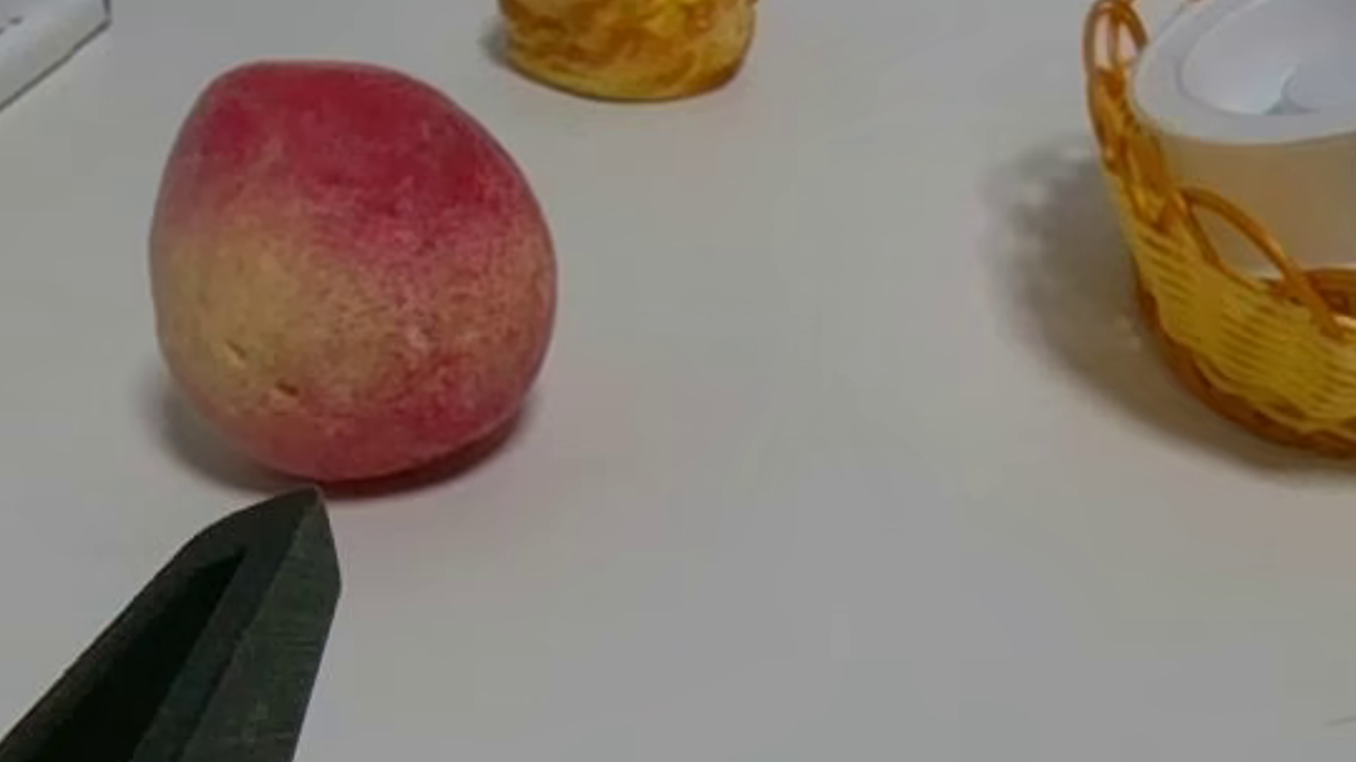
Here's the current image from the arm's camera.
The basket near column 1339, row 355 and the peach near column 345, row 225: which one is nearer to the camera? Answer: the peach
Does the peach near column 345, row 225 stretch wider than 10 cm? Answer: no
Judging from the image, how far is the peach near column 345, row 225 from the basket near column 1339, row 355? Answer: 0.194 m
